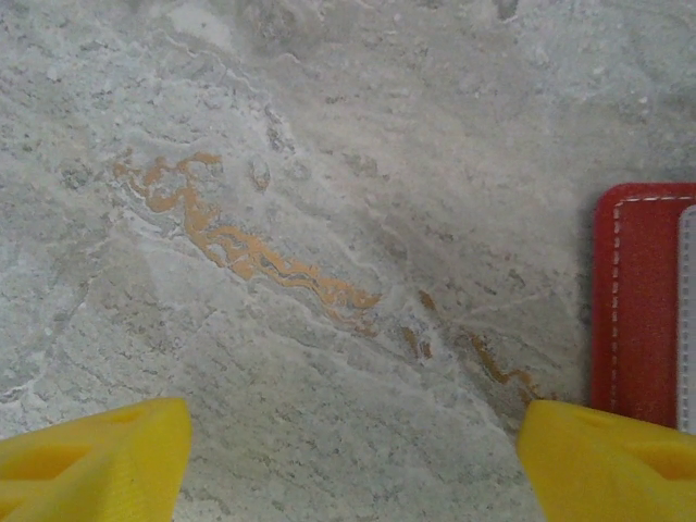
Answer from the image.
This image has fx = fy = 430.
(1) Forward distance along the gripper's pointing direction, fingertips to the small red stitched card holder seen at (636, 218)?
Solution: 0.009 metres from the fingertips.
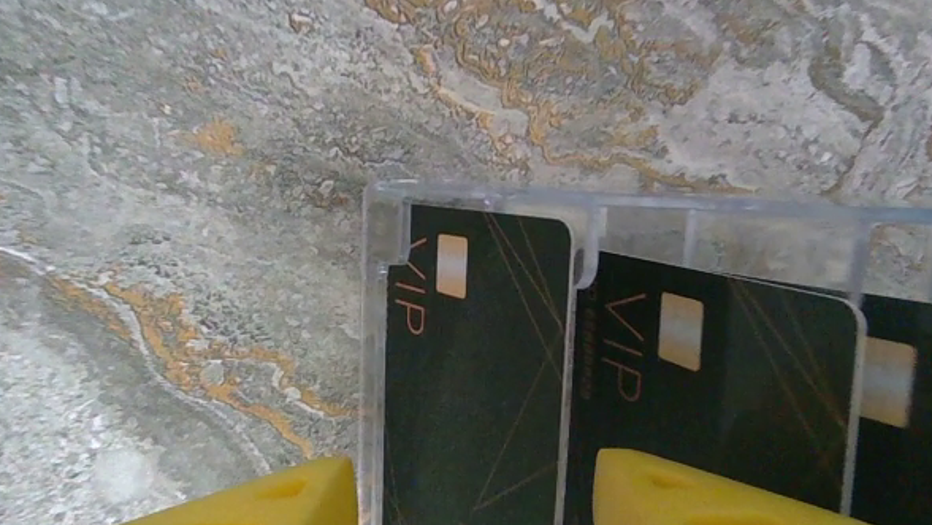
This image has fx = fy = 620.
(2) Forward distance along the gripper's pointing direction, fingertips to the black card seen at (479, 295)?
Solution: 0.023 metres from the fingertips.
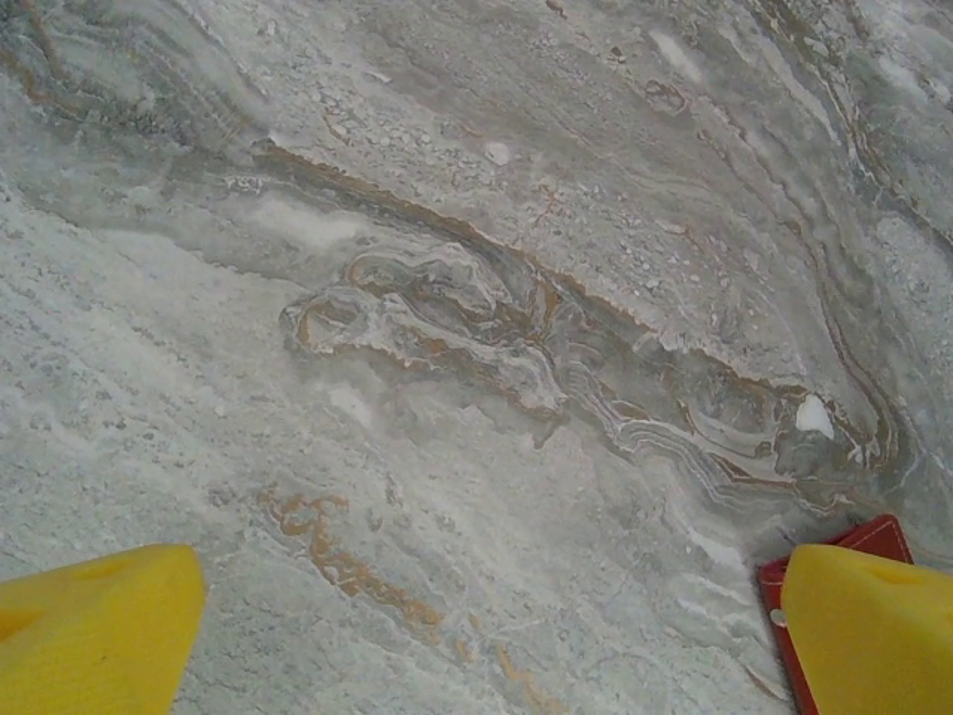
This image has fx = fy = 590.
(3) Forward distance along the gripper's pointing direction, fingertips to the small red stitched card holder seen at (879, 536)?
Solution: 0.120 metres from the fingertips.
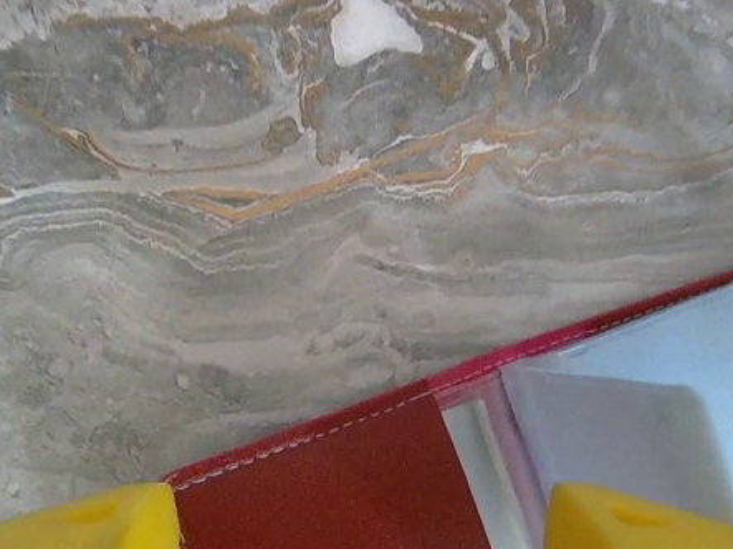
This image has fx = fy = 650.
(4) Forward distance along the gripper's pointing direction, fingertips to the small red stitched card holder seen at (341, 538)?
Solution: 0.026 metres from the fingertips.
